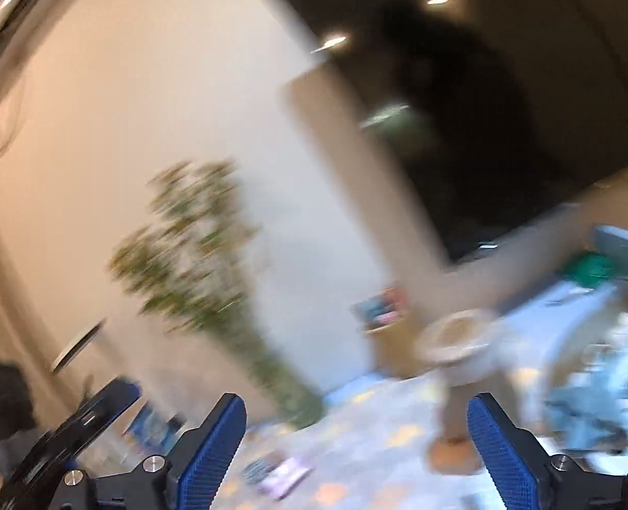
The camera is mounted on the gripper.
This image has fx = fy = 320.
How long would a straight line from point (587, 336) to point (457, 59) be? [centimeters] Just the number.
44.3

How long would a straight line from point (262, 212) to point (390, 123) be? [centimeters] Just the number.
27.6

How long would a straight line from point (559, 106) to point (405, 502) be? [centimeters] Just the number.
64.9

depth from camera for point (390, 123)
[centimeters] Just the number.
43.1

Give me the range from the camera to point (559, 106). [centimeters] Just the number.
37.1

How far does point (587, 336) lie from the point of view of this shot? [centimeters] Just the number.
28.5

